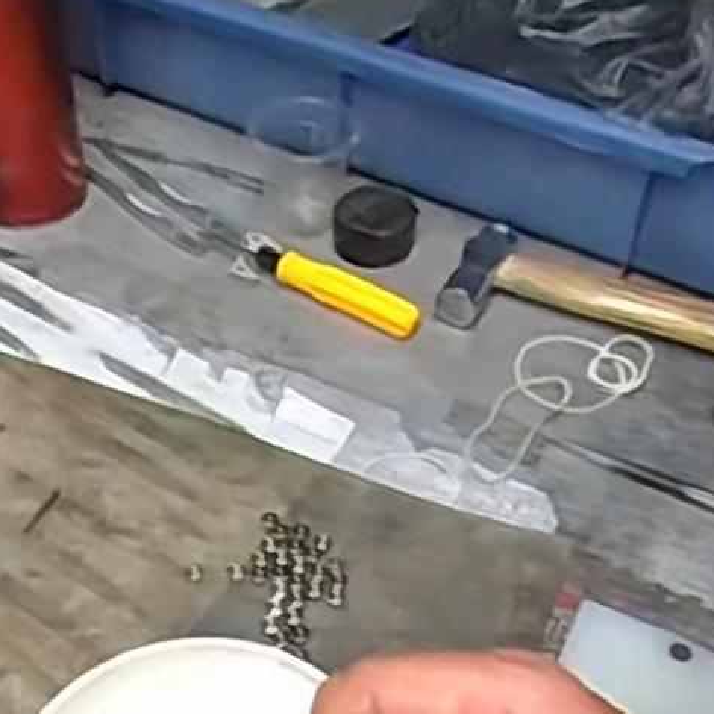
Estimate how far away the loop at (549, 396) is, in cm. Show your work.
Edge pixels: (463, 468), (648, 341)
True size ≈ 9.2 cm
Apparent size = sqrt((648 - 463)^2 + (468 - 341)^2) = 224 px
Focal length ≈ 1170 px
Depth = focal length * true size / apparent size = 1170 * 9.2 / 224 = 48.1 cm
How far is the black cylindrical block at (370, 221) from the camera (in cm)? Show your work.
Edge pixels: (331, 226), (417, 226)
True size ≈ 4.0 cm
Apparent size = 417 - 331 = 86 px
Depth = focal length * true size / apparent size = 1170 * 4.0 / 86 = 54.4 cm
